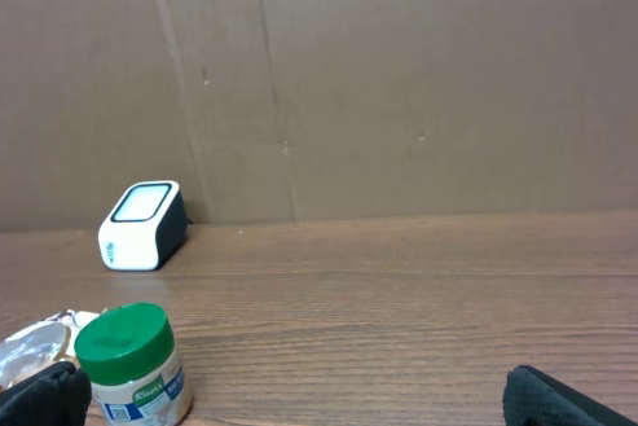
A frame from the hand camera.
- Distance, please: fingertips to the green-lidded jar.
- roughly 23.8 cm
